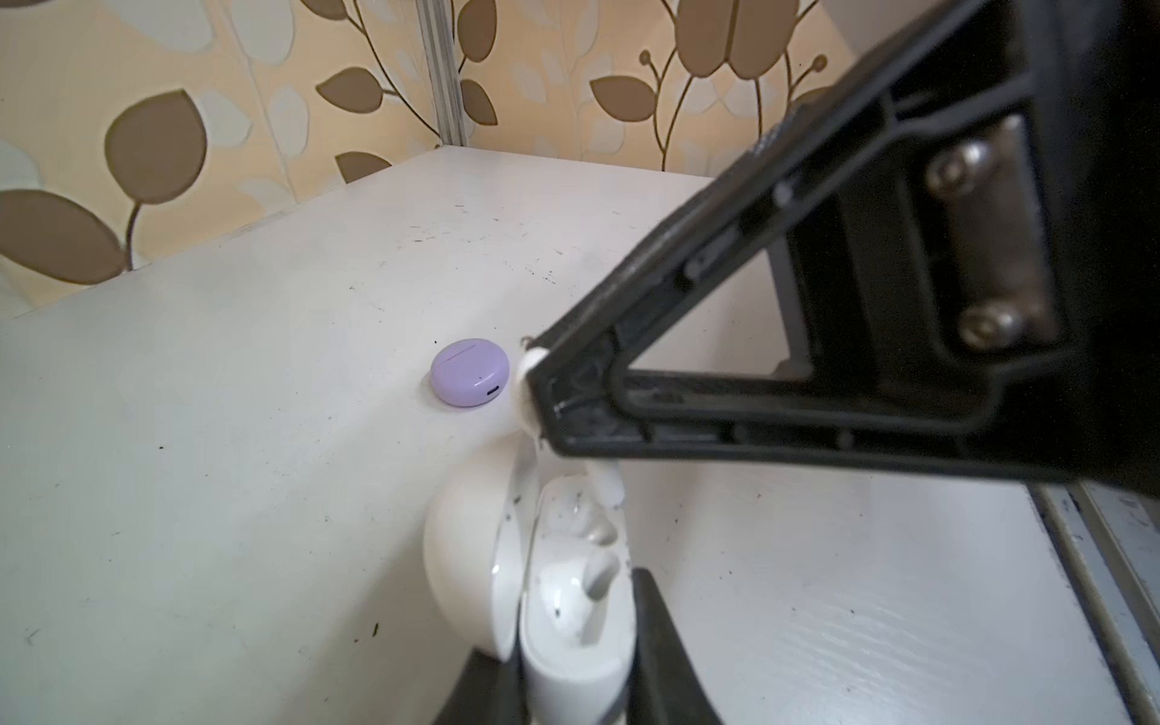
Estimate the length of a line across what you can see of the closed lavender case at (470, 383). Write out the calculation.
Real size ≈ 4.5 cm
Opposite edges: (470, 338), (470, 408)
Size in pixels = 408 − 338 = 70 px
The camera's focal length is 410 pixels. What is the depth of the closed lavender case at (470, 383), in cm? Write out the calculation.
Depth = focal length × real size / size in pixels = 410 × 4.5 / 70 = 26.4 cm
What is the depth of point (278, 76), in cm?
49.0
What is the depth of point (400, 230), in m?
0.451
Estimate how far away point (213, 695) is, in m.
0.148
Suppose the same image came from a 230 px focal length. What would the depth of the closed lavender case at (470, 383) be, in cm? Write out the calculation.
Depth = focal length × real size / size in pixels = 230 × 4.5 / 70 = 14.8 cm
